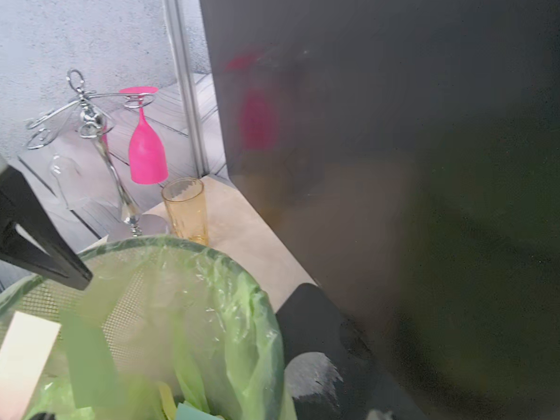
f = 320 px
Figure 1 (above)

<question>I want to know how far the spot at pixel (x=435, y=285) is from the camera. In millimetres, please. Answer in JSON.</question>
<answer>{"estimate_mm": 204}</answer>
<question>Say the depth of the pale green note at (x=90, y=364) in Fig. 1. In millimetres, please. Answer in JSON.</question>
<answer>{"estimate_mm": 231}</answer>
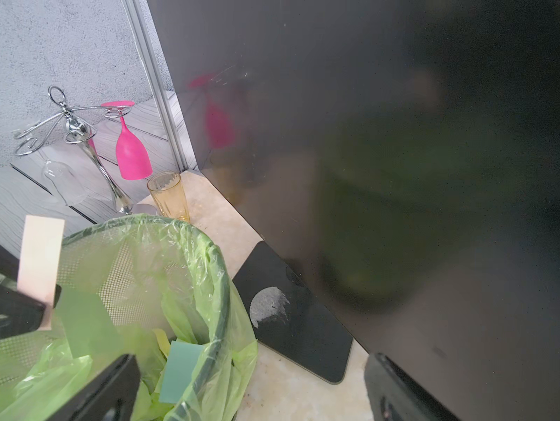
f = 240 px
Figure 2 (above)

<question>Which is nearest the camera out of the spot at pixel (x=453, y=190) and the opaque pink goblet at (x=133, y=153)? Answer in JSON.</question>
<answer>{"estimate": "spot at pixel (x=453, y=190)"}</answer>
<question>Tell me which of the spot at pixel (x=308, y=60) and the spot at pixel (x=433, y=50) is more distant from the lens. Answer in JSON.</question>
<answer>{"estimate": "spot at pixel (x=308, y=60)"}</answer>
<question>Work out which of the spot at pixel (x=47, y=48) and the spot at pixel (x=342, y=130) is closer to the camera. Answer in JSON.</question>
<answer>{"estimate": "spot at pixel (x=342, y=130)"}</answer>
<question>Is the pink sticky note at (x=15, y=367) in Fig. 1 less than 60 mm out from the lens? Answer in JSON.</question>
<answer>{"estimate": false}</answer>
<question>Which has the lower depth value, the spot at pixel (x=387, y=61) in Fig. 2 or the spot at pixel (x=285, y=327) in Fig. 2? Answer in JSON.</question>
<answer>{"estimate": "spot at pixel (x=387, y=61) in Fig. 2"}</answer>
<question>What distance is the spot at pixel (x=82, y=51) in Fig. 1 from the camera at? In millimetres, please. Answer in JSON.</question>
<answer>{"estimate_mm": 579}</answer>
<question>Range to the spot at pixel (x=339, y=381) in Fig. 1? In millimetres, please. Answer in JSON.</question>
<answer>{"estimate_mm": 427}</answer>
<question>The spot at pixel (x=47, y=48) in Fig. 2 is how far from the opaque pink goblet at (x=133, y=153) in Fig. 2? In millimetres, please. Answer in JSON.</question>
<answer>{"estimate_mm": 264}</answer>
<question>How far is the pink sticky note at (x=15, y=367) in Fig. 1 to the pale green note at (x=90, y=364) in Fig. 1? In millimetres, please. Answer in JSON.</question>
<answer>{"estimate_mm": 128}</answer>
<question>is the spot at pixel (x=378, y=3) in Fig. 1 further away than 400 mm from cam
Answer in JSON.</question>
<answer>{"estimate": false}</answer>
